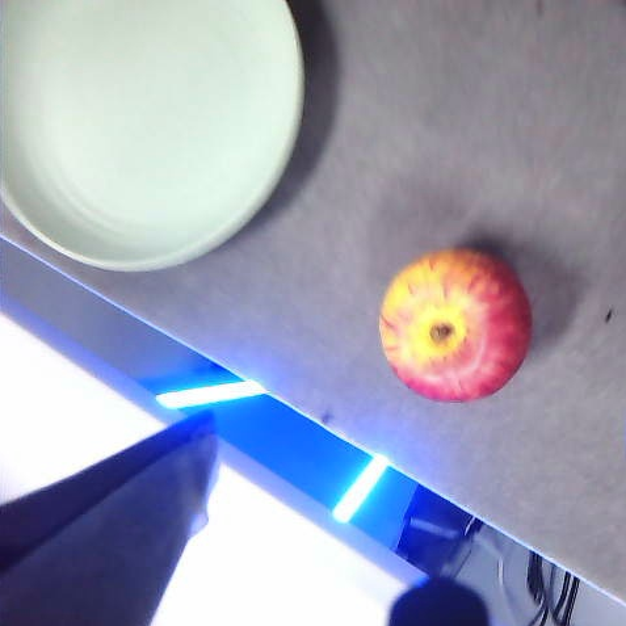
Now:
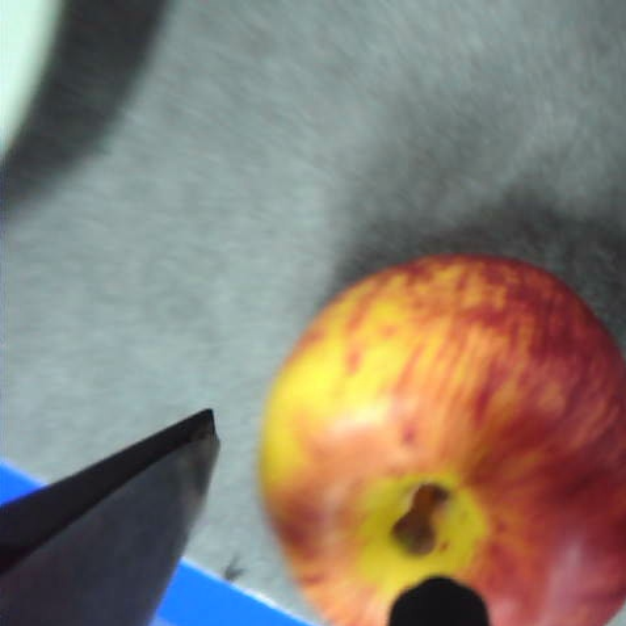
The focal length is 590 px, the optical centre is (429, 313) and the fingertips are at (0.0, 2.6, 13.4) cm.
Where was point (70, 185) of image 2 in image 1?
[274, 222]
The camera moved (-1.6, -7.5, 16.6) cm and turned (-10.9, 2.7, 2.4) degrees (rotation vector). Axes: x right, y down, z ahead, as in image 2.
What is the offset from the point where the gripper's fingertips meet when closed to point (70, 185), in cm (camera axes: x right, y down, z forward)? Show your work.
In image 1: (274, 222)
Lens distortion: small
With the camera's turn undone = (274, 222) rotated by (10.9, -2.7, -2.4) degrees = (229, 108)
Parallax in x = 229 - 70 = 159 px
Pixels from centre = 229 - 429 = -200 px
Depth = (focal length * move right - pixels from centre * move ahead) / parallax = (590 * (-1.6) - (-200) * 16.6) / 159 = (-944 - (-3320)) / 159 = 2376 / 159 = 14.9 cm
Right of the camera = (x - centre x) * depth / focal length = (70 - 429) * 14.9 / 590 = -9.1 cm
Down from the camera = (y - centre y) * depth / focal length = (185 - 313) * 14.9 / 590 = -3.2 cm
Offset = (right, down, depth) - fingertips = (-9.1, -3.2, 14.9) - (0.0, 2.6, 13.4) = (-9.1, -5.8, 1.5) cm
Is that point where the fingertips would close? no
